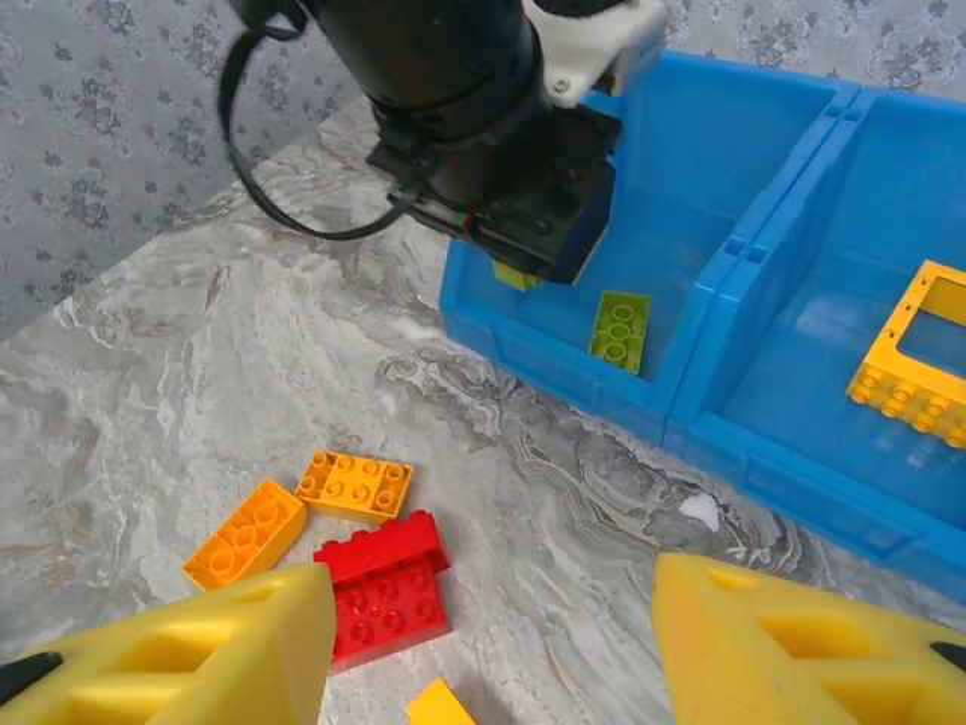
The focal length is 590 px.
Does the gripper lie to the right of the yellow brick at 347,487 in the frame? yes
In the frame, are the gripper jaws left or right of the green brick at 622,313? left
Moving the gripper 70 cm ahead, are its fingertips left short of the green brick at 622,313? no
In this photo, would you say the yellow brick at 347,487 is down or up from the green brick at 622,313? down
